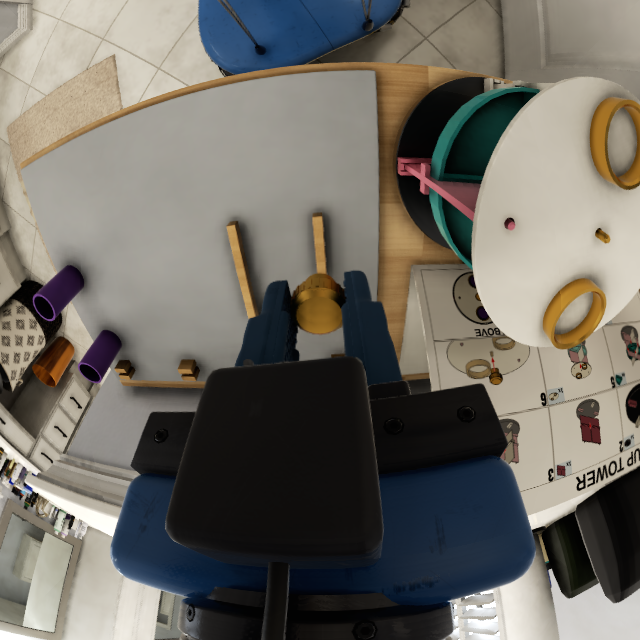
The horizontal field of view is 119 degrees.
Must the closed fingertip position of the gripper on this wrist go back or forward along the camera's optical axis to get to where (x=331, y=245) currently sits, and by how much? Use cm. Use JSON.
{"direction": "forward", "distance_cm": 17.0}

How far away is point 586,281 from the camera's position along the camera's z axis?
0.147m

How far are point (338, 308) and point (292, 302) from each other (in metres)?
0.022

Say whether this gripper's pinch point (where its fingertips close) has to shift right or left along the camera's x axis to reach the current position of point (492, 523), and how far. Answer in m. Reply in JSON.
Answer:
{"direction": "right", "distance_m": 0.033}

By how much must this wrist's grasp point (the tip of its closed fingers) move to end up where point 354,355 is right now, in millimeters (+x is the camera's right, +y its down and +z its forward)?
(12, 23, -57)

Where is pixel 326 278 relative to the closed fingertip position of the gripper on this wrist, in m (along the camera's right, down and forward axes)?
(0.003, -0.009, -0.012)

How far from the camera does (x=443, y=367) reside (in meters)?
0.297

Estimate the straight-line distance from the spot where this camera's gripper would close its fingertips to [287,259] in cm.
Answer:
19.3

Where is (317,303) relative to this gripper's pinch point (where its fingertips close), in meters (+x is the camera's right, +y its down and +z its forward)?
(-0.001, 0.003, -0.016)

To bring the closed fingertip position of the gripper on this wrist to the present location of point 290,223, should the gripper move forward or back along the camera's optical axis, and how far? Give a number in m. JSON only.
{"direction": "forward", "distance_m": 0.154}

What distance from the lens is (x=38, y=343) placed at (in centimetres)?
121.6

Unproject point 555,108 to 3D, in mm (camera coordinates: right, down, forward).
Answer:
(114, -103, 92)

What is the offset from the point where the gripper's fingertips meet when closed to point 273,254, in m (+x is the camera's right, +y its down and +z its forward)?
(-0.052, -0.062, 0.177)

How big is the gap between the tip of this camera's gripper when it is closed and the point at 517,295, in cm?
12.1

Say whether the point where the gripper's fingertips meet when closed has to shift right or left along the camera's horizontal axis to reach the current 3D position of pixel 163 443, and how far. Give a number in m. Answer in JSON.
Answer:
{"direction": "left", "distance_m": 0.041}

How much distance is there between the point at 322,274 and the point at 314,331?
0.031m

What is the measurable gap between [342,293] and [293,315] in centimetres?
2.6

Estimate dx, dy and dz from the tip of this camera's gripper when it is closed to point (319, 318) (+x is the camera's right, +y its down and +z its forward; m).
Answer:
(0.000, 0.010, -0.011)

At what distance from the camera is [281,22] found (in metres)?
0.513

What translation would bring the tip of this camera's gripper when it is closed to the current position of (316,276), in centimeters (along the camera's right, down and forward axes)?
(-0.2, -1.2, 0.1)
